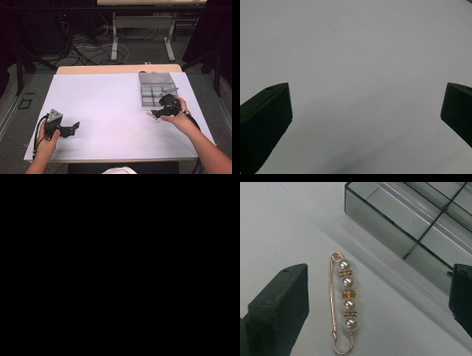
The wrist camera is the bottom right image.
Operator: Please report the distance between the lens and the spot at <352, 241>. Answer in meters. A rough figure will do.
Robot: 0.19m.
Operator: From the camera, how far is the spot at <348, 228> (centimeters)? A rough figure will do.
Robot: 19cm.
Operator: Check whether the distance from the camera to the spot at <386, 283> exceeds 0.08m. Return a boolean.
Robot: True
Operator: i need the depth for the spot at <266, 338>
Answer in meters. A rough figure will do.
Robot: 0.07m.
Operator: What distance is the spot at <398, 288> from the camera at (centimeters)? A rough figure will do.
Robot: 18cm.
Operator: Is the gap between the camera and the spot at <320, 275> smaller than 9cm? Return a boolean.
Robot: False
